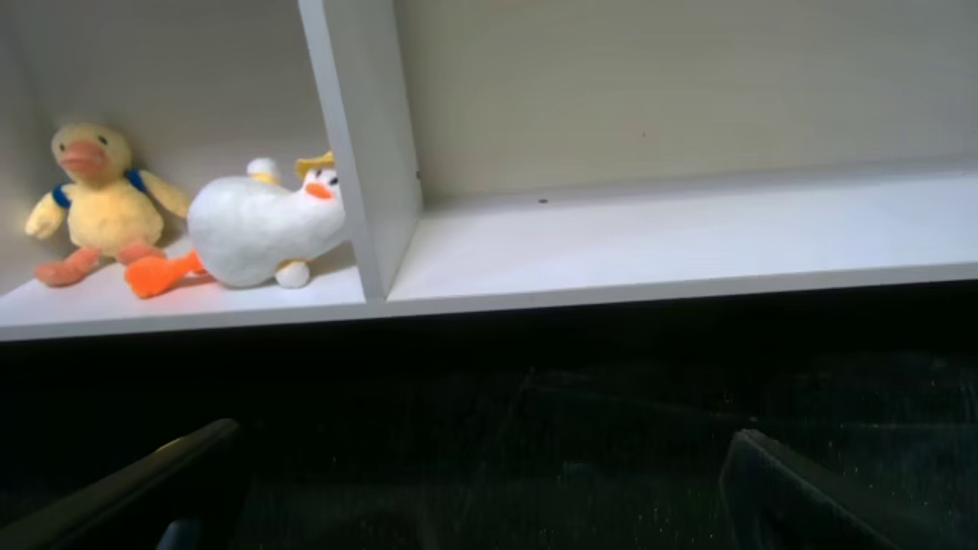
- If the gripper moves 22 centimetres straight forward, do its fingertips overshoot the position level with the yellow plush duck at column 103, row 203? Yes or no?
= No.
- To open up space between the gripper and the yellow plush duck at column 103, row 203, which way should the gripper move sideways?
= right
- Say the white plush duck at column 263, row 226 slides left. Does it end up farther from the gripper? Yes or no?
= Yes.
